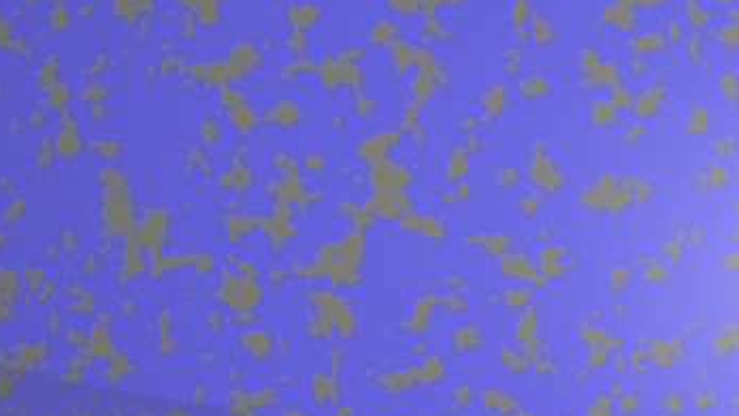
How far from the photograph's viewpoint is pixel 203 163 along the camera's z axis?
0.661 ft

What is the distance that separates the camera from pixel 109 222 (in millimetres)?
205

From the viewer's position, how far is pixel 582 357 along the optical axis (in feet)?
0.633

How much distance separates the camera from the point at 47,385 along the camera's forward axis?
8.29 inches

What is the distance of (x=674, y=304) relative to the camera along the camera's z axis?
0.189m

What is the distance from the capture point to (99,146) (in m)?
0.205

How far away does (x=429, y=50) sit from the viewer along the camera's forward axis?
19.4 cm
